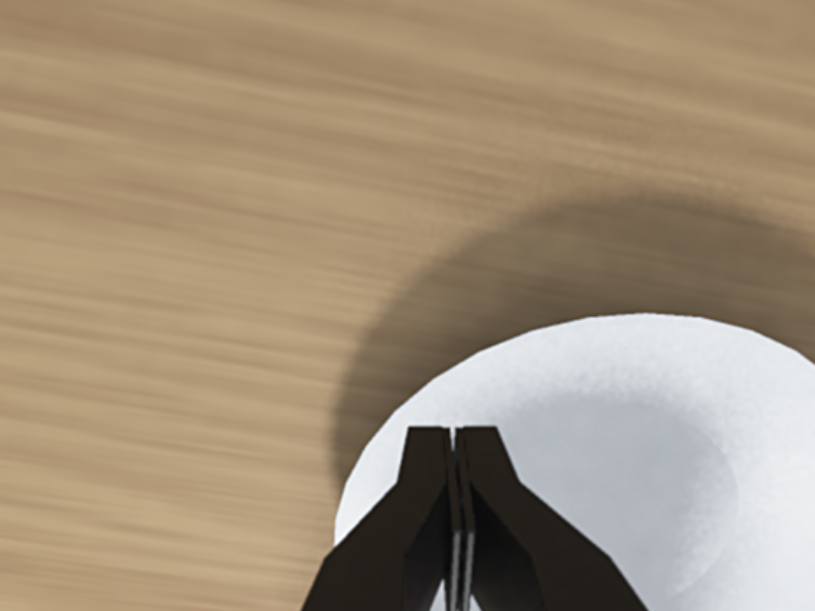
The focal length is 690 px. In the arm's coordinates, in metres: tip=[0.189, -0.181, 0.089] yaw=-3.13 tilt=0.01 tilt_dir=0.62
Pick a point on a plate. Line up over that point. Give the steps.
Plate: pixel (665, 474)
Spot straight below the gripper: (437, 328)
Gap right in the picture ≈ 0.070 m
Gap up in the picture ≈ -0.047 m
Picture right, in the arm's axes = (cos(yaw), sin(yaw)) = (cos(-3.13), sin(-3.13)) = (-1.000, -0.012)
Picture up, in the arm's axes = (-sin(yaw), cos(yaw)) = (0.012, -1.000)
Move = gap right × picture right + gap up × picture up = 0.070 × (-1.000, -0.012) + (-0.047) × (0.012, -1.000) = (-0.071, 0.046) m
Target = tip + move = (0.189, -0.181) + (-0.071, 0.046) = (0.118, -0.135) m
Length of the move = √((-0.071)² + 0.046²) = 0.085 m
Lined up to begin with (within 0.02 m)? 0.085 ≥ 0.02, so no
